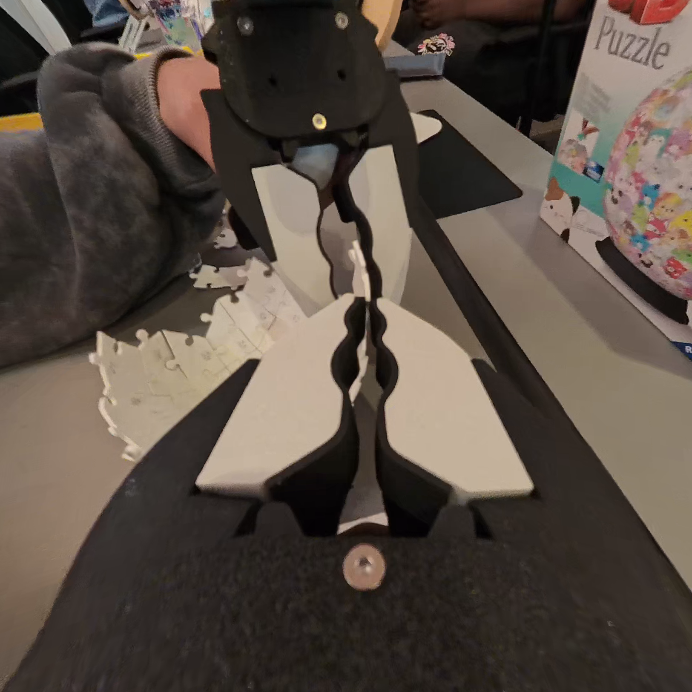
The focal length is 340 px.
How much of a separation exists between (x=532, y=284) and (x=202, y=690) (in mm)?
279

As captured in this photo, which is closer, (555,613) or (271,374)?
(555,613)

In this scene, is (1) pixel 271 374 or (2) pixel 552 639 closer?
(2) pixel 552 639

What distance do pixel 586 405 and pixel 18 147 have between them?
40.9cm

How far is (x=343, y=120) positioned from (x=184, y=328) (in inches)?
8.41

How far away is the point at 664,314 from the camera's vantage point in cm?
20.3

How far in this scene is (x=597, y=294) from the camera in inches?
9.34

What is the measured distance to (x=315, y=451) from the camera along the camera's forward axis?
0.07 m

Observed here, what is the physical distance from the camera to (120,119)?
22.2 centimetres

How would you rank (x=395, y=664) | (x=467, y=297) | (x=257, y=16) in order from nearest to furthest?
(x=395, y=664), (x=257, y=16), (x=467, y=297)

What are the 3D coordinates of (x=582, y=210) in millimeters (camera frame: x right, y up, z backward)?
(179, 103, -242)

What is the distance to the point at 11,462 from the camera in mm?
247

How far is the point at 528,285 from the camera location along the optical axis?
253 millimetres

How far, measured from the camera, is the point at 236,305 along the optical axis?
8.84 inches

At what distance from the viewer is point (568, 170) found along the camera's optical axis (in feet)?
0.80

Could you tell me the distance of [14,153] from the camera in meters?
0.25

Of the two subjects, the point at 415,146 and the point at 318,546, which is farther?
the point at 415,146

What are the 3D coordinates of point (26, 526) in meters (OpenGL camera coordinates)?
(-0.185, -0.104, -0.219)

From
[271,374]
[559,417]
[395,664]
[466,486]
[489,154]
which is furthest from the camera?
[489,154]

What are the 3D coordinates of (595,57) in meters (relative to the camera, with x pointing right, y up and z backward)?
(0.155, 0.179, -0.193)

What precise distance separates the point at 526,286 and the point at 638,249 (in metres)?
0.07

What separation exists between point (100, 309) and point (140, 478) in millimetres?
264

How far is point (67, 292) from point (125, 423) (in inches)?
7.30
